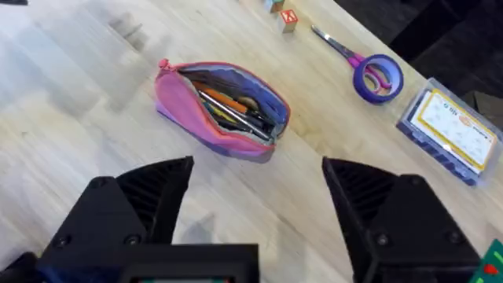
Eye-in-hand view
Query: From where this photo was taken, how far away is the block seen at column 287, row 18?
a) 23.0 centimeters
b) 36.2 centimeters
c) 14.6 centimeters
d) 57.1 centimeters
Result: d)
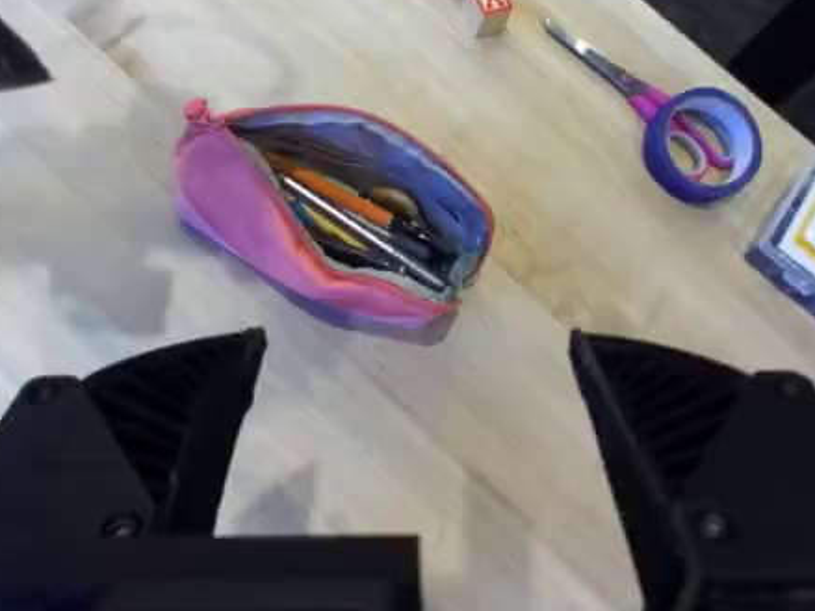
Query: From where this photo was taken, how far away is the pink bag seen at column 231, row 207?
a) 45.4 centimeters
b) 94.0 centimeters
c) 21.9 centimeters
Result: a)
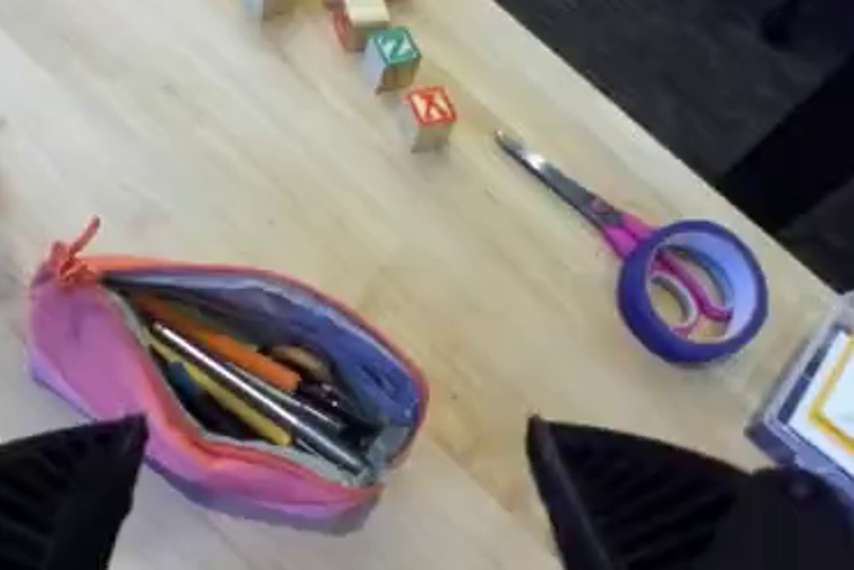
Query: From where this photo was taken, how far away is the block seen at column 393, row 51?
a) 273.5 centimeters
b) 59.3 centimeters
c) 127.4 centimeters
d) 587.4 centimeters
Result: b)
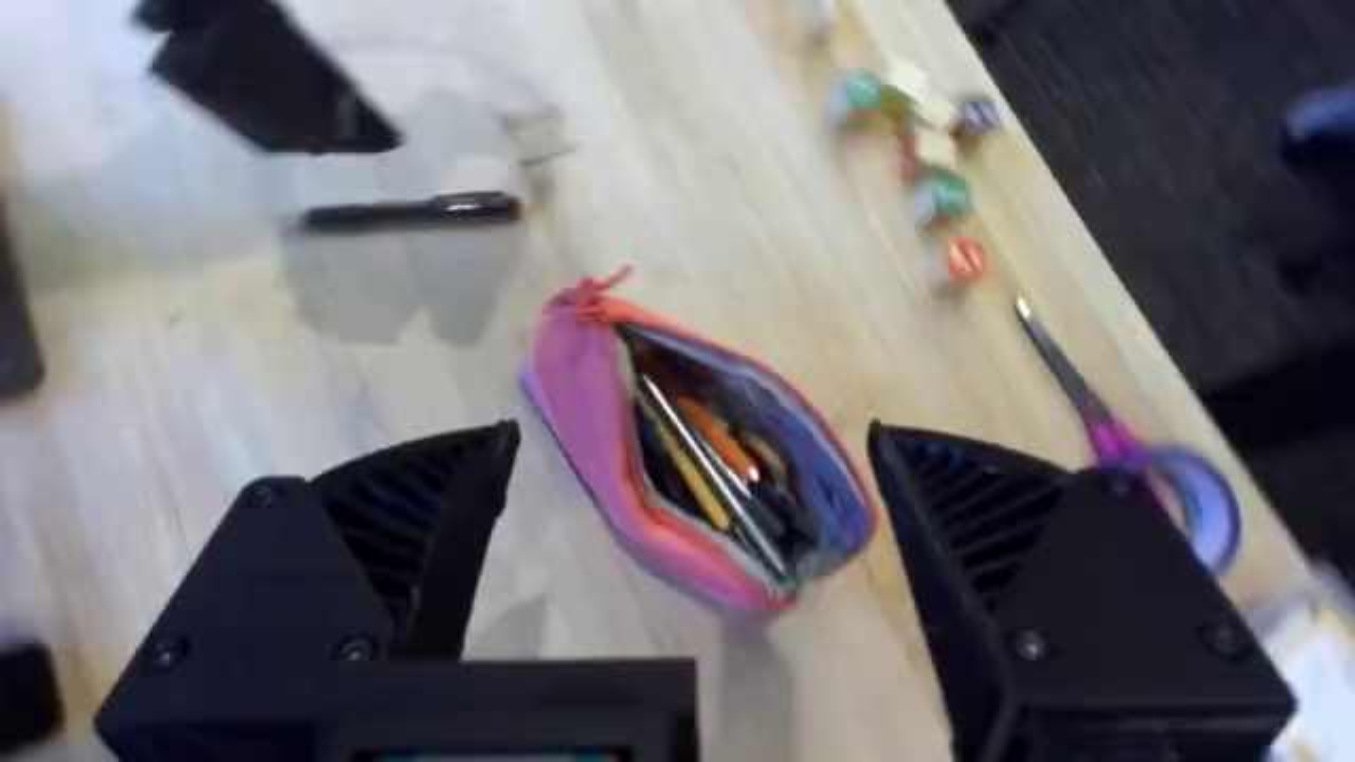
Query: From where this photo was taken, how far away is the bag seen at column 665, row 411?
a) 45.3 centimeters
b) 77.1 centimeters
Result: a)
